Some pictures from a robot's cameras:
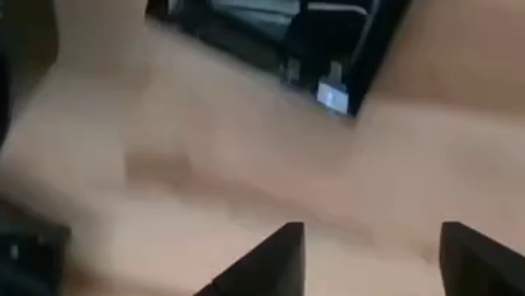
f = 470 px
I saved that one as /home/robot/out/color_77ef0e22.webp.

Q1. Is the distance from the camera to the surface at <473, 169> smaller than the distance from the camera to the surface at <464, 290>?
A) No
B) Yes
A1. A

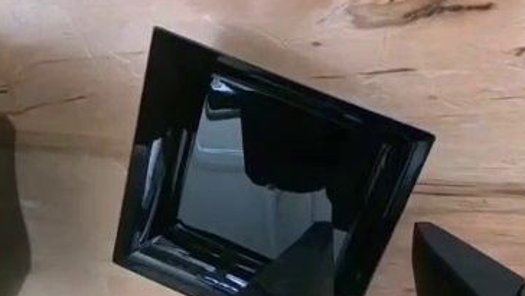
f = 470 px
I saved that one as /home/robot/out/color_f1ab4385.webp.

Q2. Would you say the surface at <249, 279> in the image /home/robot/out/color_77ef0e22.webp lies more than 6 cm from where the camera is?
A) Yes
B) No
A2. A

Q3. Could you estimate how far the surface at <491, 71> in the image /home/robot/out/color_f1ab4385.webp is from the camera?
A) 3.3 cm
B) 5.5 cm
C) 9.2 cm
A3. C

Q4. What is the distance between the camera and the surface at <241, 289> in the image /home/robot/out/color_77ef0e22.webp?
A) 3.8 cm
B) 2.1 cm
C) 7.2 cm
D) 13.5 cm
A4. C

